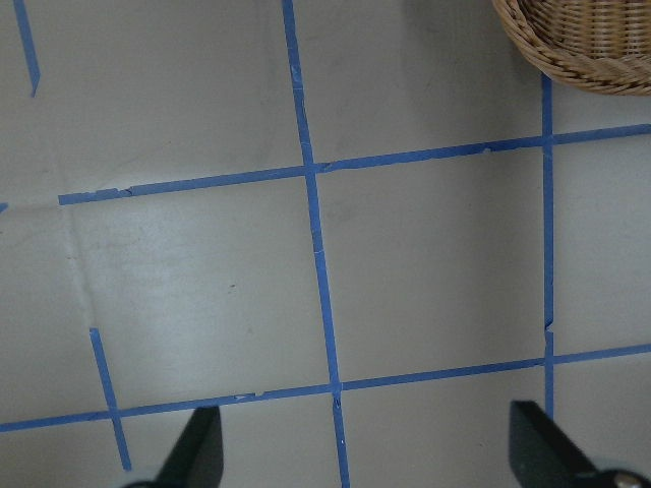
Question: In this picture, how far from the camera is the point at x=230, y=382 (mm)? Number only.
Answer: 516

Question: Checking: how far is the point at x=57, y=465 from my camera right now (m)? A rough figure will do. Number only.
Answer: 0.53

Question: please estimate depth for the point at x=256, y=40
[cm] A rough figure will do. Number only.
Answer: 43

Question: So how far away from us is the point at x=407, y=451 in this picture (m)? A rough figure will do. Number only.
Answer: 0.54

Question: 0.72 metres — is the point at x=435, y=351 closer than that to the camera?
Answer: Yes

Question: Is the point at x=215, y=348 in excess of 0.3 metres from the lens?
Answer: Yes

